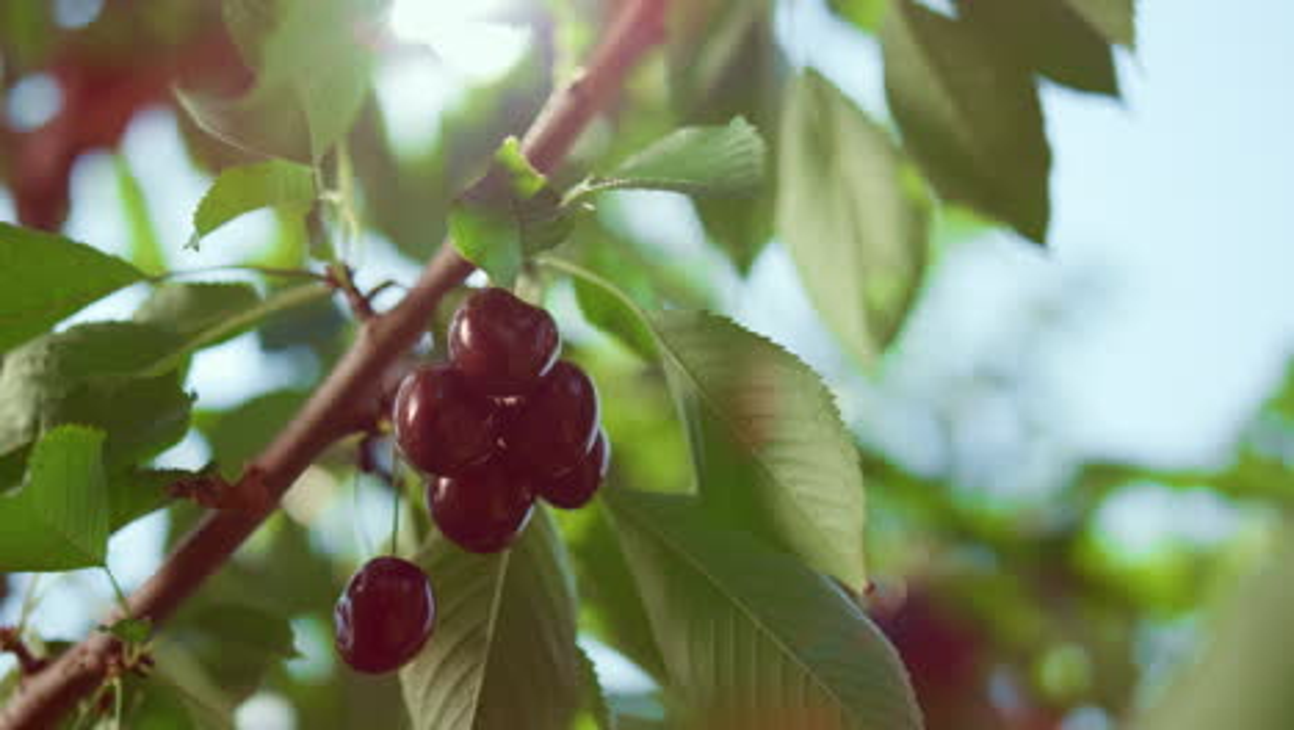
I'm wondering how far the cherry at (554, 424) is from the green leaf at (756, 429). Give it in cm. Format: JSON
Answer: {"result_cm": 4}
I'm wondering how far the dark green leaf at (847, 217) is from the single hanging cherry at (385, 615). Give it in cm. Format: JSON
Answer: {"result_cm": 19}
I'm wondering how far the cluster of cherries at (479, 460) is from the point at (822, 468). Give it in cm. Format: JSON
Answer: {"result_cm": 7}
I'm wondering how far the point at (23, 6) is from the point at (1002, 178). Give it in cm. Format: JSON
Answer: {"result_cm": 35}
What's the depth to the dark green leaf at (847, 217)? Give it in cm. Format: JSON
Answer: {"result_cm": 56}
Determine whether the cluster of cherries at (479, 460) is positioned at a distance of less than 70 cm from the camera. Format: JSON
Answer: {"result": true}
